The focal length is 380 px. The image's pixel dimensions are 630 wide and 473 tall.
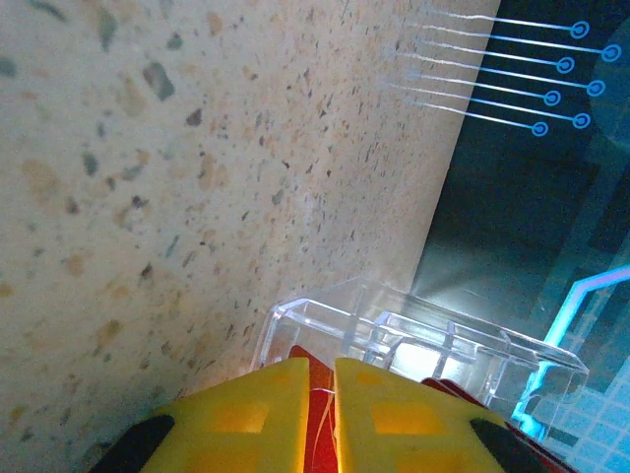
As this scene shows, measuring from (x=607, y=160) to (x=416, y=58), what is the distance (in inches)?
16.94

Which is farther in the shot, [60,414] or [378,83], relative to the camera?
[378,83]

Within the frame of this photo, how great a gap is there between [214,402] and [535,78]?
1.740 feet

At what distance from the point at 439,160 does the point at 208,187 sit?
33.6 centimetres

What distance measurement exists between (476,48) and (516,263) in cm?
30.7

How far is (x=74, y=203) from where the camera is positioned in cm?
4.0

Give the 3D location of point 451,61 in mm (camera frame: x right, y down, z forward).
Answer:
(85, -109, 238)

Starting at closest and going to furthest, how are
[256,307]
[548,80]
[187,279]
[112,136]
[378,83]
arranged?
[112,136] < [187,279] < [256,307] < [378,83] < [548,80]

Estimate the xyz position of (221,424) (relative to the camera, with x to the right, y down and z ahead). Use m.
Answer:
(-0.017, 0.034, 0.070)

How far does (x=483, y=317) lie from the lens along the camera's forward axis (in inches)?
22.55

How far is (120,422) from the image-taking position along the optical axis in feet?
0.19

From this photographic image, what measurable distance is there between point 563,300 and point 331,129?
1.813 ft

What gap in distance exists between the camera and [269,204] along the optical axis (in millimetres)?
79

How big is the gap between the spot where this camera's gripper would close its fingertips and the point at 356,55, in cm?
8.1

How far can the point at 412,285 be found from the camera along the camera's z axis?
0.60 metres

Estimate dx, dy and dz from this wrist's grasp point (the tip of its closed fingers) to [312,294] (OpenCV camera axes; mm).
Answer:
(-2, -15, 32)

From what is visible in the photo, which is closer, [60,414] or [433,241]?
[60,414]

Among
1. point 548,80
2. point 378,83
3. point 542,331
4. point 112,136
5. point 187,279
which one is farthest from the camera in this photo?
point 542,331

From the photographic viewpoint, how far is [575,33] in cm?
43.1

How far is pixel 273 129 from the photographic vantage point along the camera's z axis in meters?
0.07

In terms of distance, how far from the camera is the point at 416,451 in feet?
0.18

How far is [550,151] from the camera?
47.4 centimetres

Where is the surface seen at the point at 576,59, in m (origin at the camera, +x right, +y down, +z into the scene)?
(0.302, -0.203, 0.438)

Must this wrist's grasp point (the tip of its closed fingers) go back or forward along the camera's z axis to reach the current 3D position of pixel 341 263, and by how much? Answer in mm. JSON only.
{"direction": "forward", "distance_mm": 56}

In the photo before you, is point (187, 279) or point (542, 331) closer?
point (187, 279)

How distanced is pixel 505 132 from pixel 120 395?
534 mm

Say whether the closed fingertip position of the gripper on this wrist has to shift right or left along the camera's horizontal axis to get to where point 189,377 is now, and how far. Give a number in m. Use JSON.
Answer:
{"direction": "left", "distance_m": 0.025}
